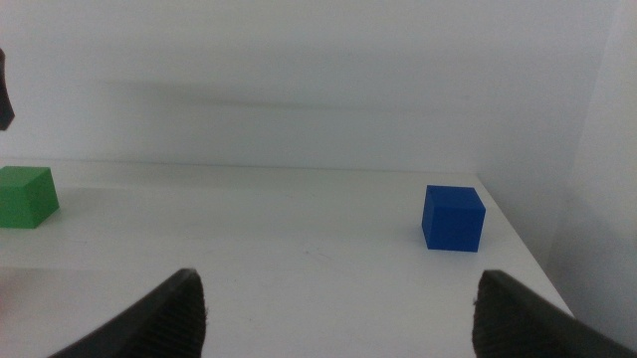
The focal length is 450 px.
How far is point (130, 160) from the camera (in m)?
0.69
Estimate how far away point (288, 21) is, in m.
0.61
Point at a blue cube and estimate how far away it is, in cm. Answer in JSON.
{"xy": [454, 212], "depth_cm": 46.3}
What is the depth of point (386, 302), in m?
0.40
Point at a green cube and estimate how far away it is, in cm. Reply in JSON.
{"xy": [30, 203], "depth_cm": 48.8}
